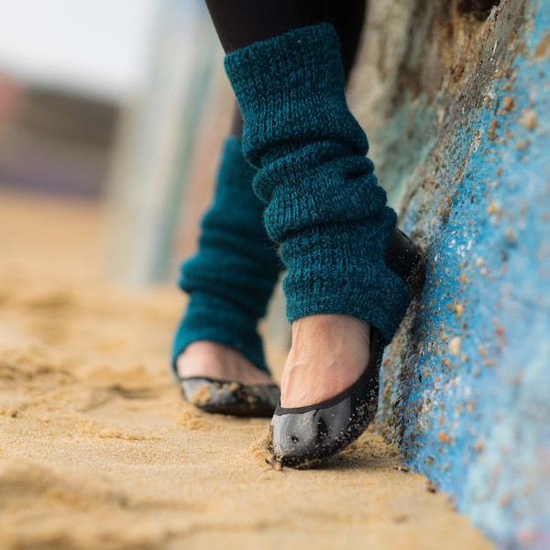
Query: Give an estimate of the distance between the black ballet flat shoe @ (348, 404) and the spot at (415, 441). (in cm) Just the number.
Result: 7.4
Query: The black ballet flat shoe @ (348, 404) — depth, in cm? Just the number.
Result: 84.1
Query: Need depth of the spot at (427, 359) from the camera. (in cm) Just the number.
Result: 86.4
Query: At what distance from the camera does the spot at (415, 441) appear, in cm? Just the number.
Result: 85.0
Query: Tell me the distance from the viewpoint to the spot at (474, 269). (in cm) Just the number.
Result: 81.6
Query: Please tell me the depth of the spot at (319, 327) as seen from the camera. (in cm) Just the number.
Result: 87.0
